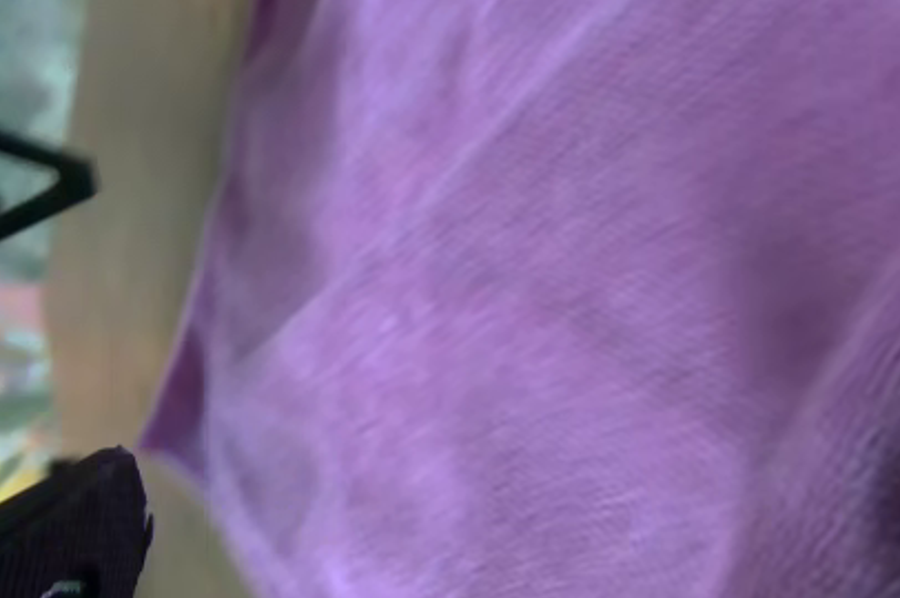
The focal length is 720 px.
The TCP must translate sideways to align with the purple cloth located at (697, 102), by 3.6 cm right.
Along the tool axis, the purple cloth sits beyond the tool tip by 4.8 cm.
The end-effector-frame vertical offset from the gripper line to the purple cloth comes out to 4.2 cm up.
